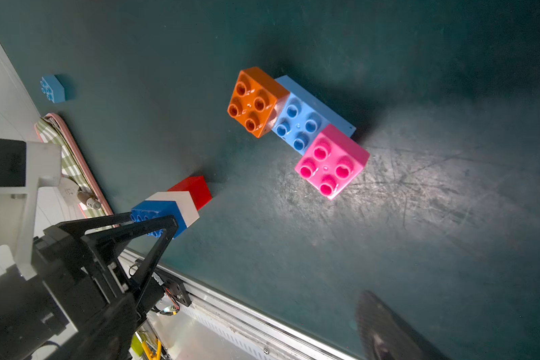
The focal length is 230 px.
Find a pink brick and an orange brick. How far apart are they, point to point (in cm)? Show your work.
Pink brick: at (333, 162), depth ~ 14.0 cm
Orange brick: at (256, 105), depth ~ 15.1 cm
Gap across the image ~ 5.8 cm
Depth gap = 15.1 - 14.0 = 1.1 cm
Total distance = sqrt(gap across the image**2 + depth gap**2) = sqrt(5.8**2 + 1.1**2) = 5.9 cm
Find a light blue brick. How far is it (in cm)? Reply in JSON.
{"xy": [51, 87], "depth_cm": 41.4}
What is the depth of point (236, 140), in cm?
23.0
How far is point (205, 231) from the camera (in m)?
0.335
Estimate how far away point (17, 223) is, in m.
0.157
